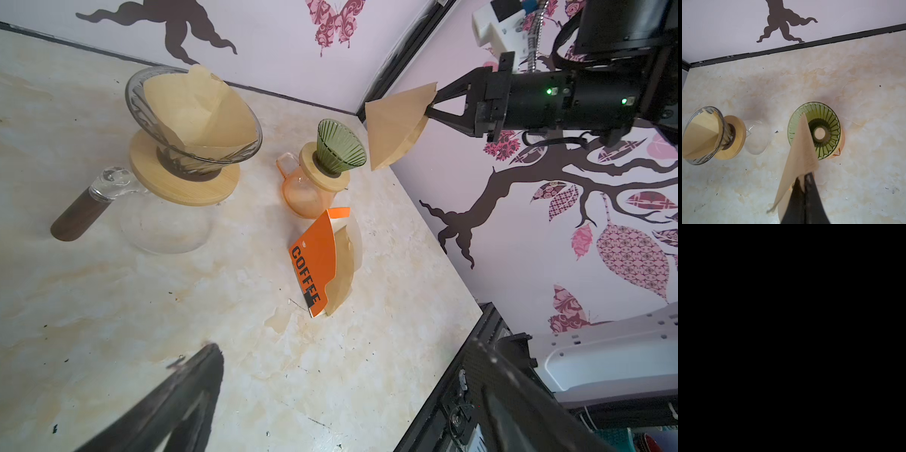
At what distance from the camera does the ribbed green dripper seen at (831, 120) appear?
About 22.6 centimeters
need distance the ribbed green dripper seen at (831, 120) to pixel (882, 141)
About 18.1 centimeters
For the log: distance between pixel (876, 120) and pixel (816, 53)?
About 28.0 centimeters
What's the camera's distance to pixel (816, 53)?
About 43.2 centimeters
